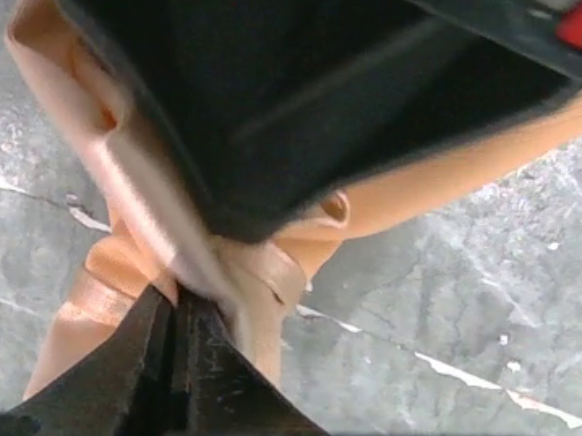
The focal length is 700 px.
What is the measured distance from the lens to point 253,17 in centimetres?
9.2

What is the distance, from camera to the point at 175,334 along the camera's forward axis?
111 mm

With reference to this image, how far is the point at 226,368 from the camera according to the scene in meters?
0.095

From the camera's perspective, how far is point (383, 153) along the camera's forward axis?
0.113 meters

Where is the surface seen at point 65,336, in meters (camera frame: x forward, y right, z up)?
(0.158, -0.053, -0.028)

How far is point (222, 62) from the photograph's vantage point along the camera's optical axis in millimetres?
100

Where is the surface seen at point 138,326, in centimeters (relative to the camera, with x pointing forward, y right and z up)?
(11.1, -2.5, -1.8)

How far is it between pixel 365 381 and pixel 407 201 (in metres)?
0.068

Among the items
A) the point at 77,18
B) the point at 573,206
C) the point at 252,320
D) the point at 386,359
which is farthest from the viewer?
the point at 386,359

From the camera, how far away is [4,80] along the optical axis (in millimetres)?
162

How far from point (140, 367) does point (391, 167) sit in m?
0.051

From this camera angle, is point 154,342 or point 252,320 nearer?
point 154,342

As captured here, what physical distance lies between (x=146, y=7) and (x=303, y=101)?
0.030 meters

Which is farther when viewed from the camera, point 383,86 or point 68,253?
point 68,253

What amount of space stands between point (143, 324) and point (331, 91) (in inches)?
1.87

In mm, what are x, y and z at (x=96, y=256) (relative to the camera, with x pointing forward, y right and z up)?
(155, -44, -9)

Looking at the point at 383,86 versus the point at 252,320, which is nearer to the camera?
the point at 383,86

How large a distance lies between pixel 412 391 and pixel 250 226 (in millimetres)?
86

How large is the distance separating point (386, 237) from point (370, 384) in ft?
0.152

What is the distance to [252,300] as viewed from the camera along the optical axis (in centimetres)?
14.6

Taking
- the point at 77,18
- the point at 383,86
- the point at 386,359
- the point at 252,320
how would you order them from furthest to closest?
the point at 386,359 → the point at 252,320 → the point at 383,86 → the point at 77,18

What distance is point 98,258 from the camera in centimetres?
15.4

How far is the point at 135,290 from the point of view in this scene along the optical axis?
0.149 metres
